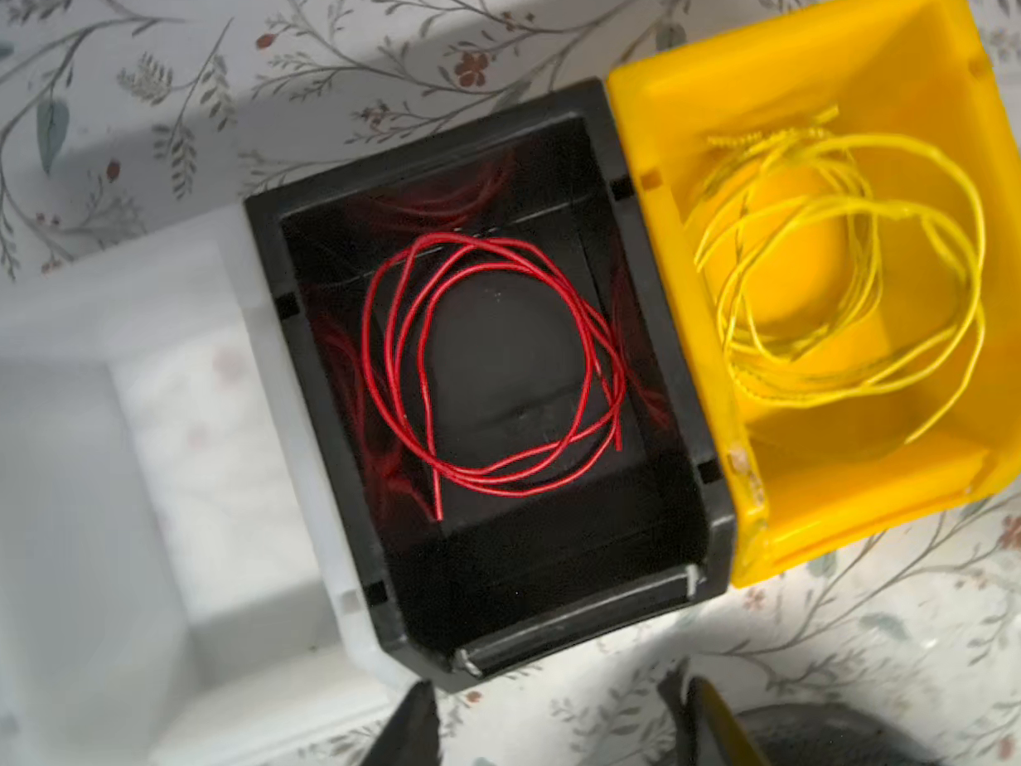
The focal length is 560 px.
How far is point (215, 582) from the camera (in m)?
0.252
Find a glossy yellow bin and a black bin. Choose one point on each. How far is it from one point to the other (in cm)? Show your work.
Glossy yellow bin: at (884, 55), depth ≈ 20.1 cm
Black bin: at (498, 584), depth ≈ 25.0 cm
Difference in the image plane ≈ 24.2 cm
Depth difference = 25.0 − 20.1 = 4.9 cm
Total distance = √(difference in the image plane² + depth difference²) = √(24.2² + 4.9²) = 24.7 cm
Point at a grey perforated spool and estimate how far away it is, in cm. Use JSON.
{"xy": [824, 746], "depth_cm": 25.5}
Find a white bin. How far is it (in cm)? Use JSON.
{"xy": [105, 414], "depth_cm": 23.5}
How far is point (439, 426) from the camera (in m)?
0.251
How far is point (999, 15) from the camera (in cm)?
25.9
